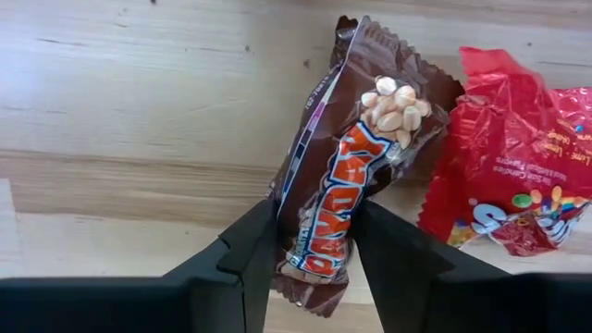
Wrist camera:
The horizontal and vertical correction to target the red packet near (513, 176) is 5 cm to the right and 2 cm up.
